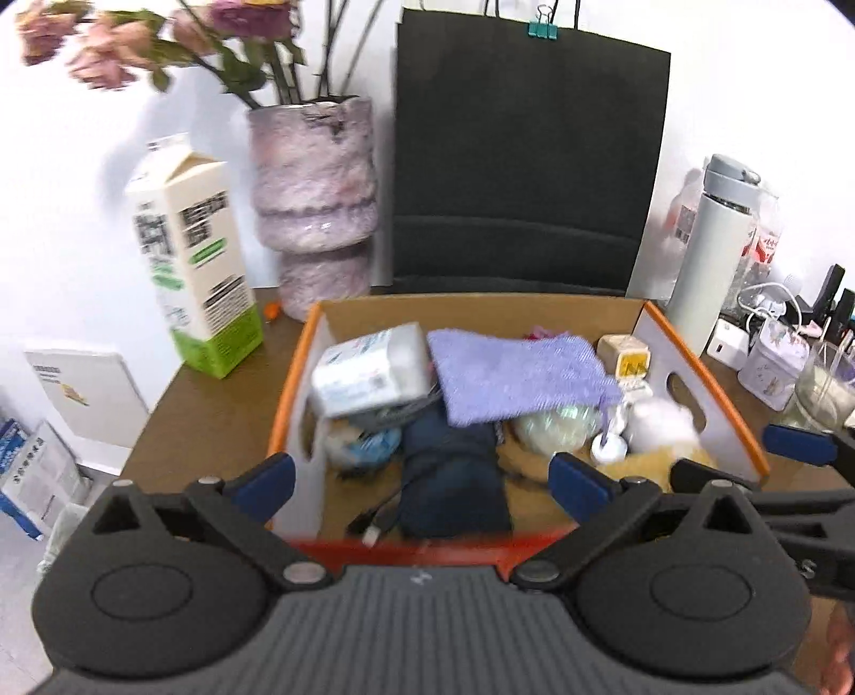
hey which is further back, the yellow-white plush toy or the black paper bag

the black paper bag

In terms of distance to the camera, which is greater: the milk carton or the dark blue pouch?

the milk carton

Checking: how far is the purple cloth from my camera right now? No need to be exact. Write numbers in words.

eleven inches

